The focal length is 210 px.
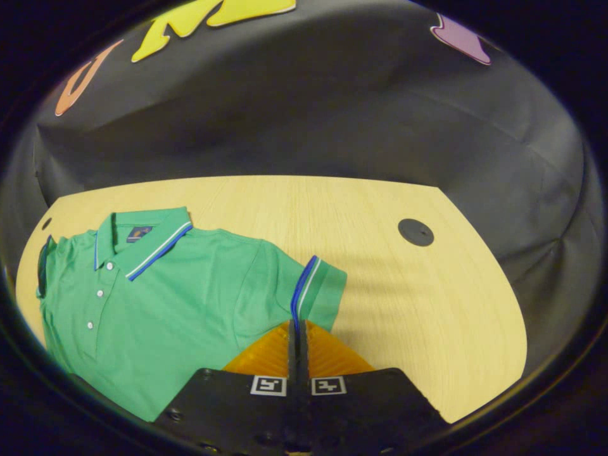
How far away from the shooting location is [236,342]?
139 mm

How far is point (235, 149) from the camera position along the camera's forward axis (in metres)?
0.356

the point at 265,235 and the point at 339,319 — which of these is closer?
the point at 339,319

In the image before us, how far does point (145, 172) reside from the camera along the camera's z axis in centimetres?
36.7

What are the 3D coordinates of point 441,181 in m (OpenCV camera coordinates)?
(0.311, -0.128, 0.388)

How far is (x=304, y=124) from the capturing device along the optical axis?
32.5 centimetres

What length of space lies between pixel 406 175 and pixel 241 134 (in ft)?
1.109

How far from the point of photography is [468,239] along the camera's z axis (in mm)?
268

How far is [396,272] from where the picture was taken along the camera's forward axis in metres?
0.209

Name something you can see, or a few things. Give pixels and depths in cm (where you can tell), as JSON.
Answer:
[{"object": "wooden table", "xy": [398, 304], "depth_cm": 17.7}, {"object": "green polo shirt", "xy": [177, 304]}]

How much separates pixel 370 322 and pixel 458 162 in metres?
0.425

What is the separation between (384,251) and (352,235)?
45 mm

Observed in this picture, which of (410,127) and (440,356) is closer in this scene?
(440,356)

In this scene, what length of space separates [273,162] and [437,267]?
0.340 metres

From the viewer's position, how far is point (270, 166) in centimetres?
38.9

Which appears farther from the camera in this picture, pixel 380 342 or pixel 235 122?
pixel 235 122

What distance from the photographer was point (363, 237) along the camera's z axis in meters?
0.250

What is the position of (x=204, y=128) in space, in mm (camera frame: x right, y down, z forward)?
(-181, -216, 317)
